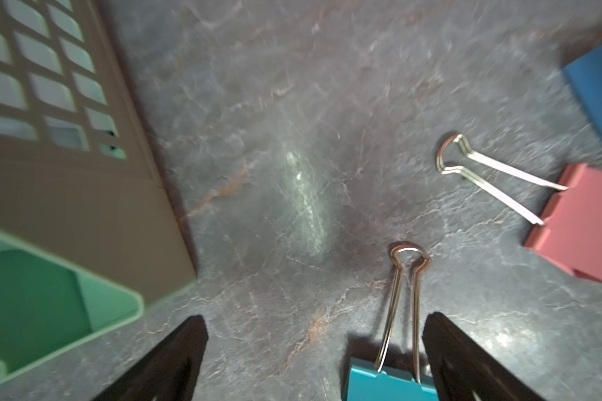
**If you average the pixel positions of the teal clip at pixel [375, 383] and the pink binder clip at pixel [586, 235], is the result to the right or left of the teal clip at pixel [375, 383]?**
Right

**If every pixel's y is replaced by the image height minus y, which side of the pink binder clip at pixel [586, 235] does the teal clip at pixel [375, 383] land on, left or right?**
Left

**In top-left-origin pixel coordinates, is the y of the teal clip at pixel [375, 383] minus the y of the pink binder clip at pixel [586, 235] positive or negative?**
Positive

